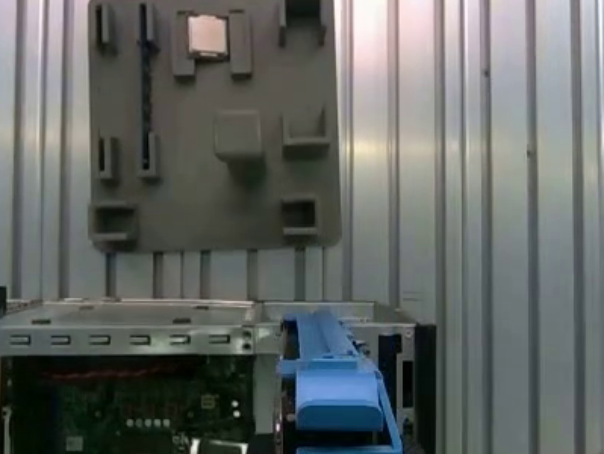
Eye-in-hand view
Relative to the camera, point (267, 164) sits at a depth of 50.2 cm.
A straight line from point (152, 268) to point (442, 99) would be 28.8 cm long.
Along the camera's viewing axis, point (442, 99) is 52.3 cm out.
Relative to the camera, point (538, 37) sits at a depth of 52.7 cm.
